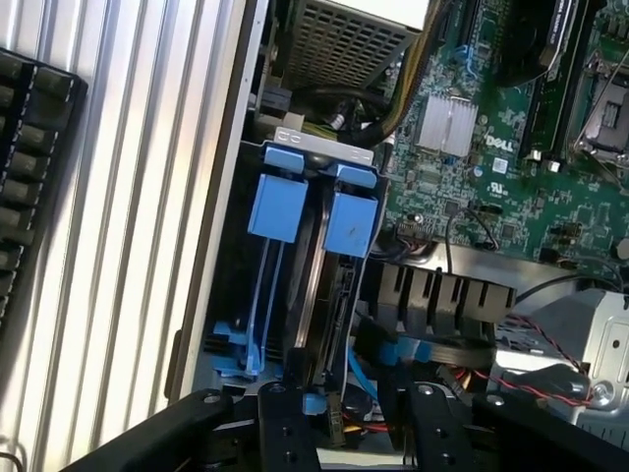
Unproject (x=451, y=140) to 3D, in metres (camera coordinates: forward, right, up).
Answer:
(0.313, 0.112, 0.082)

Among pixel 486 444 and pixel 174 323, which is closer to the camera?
pixel 486 444

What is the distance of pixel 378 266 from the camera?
253 mm

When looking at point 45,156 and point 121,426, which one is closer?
point 45,156

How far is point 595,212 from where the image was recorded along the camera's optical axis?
1.166 ft

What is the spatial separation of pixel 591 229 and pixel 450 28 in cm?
22.4

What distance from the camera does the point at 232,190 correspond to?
0.566 ft

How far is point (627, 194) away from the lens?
0.359m

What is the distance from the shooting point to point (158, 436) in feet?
0.275

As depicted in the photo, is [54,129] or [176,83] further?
[176,83]

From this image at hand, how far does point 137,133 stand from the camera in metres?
0.303

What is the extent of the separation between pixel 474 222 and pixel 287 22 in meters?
0.236

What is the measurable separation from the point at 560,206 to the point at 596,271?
3.01 inches

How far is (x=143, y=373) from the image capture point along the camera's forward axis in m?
0.329

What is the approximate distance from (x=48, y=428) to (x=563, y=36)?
1.608 feet

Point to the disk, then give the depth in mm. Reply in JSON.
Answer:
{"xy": [333, 296], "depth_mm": 183}

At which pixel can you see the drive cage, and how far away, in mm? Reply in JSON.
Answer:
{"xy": [325, 149], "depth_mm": 168}

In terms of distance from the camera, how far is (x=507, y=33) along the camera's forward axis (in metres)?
0.306

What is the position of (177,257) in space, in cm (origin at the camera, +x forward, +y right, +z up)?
(32.0, -11.3, -1.4)
